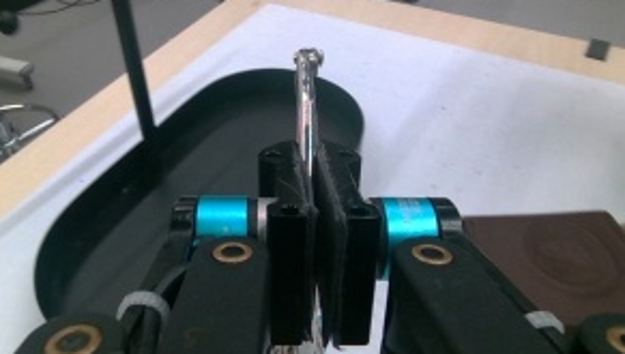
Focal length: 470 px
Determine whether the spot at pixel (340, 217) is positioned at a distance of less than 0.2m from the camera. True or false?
true

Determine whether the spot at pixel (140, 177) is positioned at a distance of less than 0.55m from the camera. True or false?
true

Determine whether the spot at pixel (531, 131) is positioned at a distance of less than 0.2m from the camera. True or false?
false

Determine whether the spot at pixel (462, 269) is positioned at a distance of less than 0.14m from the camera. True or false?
true

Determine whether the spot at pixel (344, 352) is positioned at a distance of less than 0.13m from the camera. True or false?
false

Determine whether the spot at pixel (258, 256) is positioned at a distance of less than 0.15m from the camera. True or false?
true

